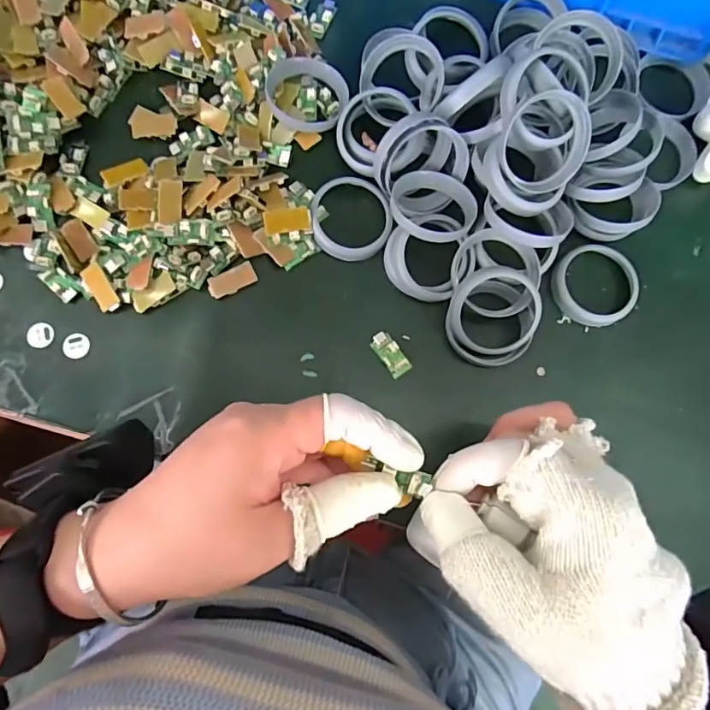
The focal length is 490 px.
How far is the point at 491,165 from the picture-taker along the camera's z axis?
0.32 meters

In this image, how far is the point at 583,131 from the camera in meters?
0.31

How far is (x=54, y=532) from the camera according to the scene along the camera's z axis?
211mm

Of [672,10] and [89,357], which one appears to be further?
[672,10]

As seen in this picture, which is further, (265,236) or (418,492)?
(265,236)

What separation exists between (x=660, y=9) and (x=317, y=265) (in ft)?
1.09

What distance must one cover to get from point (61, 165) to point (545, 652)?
1.356 feet

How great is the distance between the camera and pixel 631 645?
0.18 meters

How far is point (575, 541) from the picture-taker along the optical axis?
191 mm

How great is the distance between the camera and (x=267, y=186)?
34.1 cm

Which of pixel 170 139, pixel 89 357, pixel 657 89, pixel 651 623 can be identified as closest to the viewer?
pixel 651 623

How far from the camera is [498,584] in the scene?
0.19 metres

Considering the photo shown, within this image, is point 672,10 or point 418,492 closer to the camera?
point 418,492

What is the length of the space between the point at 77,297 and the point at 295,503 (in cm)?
23.8

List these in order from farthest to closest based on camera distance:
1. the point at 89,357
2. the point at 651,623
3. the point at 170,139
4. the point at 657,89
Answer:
the point at 657,89 → the point at 170,139 → the point at 89,357 → the point at 651,623

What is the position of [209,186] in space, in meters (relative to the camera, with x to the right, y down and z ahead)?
(-0.101, -0.116, 0.336)

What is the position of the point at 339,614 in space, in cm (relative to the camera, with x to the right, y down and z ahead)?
(-1.1, 18.7, 35.0)

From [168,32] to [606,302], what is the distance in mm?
380

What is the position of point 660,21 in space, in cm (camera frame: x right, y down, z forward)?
(23.7, -25.8, 37.7)

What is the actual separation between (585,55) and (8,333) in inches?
17.15

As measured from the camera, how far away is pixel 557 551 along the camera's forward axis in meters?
0.19

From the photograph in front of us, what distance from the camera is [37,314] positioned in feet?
1.09

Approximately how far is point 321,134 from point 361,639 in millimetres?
361
